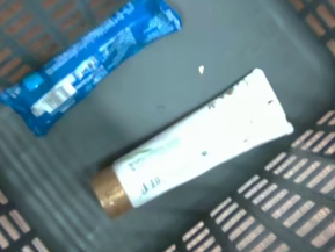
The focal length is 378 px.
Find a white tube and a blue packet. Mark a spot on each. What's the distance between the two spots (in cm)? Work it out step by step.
White tube: pixel (198, 138), depth ~ 38.0 cm
Blue packet: pixel (89, 58), depth ~ 37.2 cm
Difference across the image ~ 13.4 cm
Depth difference = 38.0 - 37.2 = 0.8 cm
Distance = sqrt(difference across the image**2 + depth difference**2) = sqrt(13.4**2 + 0.8**2) = 13.4 cm
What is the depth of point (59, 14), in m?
0.336
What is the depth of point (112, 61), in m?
0.383
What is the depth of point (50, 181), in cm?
39.7
